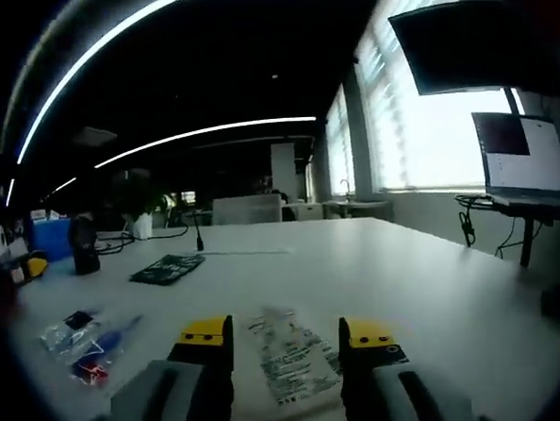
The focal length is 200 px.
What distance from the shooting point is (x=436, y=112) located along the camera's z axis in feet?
2.923

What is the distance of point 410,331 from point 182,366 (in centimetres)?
19.5

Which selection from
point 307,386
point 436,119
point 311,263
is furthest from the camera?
point 436,119

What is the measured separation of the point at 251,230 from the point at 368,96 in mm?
2130

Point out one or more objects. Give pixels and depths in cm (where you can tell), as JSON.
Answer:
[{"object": "little clear pouch", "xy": [87, 344]}, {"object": "sheet goods", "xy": [288, 359], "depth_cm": 12.7}, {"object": "big white table", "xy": [433, 274], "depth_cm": 24.5}, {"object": "dark green packet", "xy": [166, 268], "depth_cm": 35.4}]

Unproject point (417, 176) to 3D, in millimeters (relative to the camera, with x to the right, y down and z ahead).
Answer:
(1038, -274, 1253)

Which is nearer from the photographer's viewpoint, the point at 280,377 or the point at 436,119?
the point at 280,377

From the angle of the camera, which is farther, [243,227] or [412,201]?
[412,201]

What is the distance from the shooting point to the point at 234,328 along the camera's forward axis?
18.2cm

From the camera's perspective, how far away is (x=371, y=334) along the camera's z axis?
0.241 ft

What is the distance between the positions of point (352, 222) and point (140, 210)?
0.991 metres

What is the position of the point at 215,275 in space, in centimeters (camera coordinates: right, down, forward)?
(-12.1, 11.7, 34.2)

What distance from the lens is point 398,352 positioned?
56 mm

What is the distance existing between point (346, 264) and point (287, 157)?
474.4cm

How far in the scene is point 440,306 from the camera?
0.159 meters

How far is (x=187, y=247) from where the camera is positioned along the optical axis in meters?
0.574

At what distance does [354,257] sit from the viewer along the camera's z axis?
0.390m

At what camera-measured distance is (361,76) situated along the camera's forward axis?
1.929 meters
